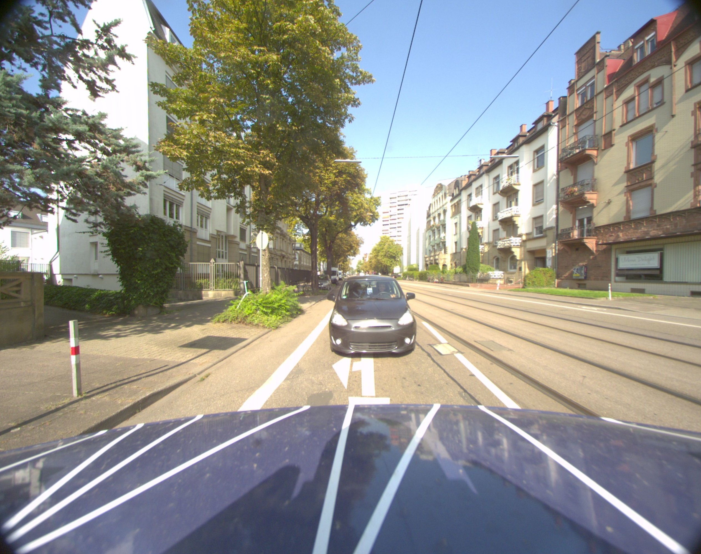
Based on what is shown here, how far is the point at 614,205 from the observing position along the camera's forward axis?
1841cm

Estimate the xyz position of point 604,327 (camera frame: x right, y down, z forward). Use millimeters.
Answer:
(7616, 1526, 7534)

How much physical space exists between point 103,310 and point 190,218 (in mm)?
13559

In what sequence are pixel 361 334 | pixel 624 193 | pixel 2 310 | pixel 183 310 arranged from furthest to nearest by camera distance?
1. pixel 624 193
2. pixel 183 310
3. pixel 2 310
4. pixel 361 334

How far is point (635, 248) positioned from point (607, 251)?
161 centimetres

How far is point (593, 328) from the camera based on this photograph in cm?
725

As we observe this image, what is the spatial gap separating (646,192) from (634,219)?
1739 mm

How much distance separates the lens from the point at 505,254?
100ft

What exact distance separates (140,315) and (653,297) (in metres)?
24.3

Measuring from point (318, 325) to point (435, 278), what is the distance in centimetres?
3288

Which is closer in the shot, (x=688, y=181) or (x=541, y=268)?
(x=688, y=181)

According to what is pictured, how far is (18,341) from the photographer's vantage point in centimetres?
497

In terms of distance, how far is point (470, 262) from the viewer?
2888 centimetres

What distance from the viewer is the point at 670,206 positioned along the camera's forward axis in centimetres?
1518

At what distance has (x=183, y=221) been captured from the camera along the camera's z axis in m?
19.1

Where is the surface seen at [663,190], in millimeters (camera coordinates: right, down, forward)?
(19348, -5371, 15556)

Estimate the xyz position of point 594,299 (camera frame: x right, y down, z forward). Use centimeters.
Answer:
(1396, 126, 1435)

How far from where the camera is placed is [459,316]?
30.5ft

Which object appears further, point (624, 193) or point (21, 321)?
point (624, 193)

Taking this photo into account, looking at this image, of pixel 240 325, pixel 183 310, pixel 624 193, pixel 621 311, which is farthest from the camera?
pixel 624 193

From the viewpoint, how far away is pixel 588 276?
2032 centimetres

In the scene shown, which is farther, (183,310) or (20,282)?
(183,310)

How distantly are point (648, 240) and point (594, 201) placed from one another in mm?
5541
